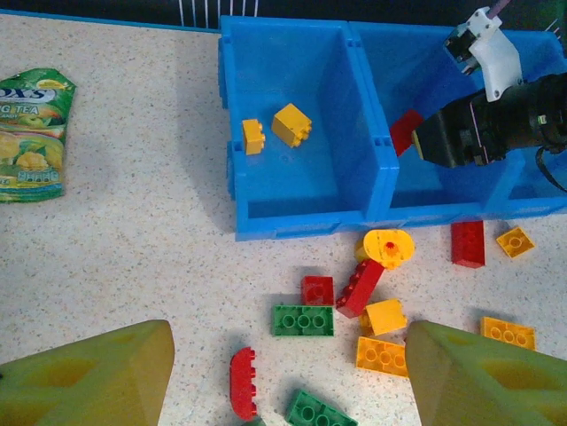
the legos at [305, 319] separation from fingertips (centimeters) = 28.6
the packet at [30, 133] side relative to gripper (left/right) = left
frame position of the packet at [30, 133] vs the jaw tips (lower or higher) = higher
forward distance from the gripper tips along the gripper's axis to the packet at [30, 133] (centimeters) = 30.8
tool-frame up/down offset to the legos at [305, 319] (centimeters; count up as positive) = -19.6
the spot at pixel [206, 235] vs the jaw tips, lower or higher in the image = higher
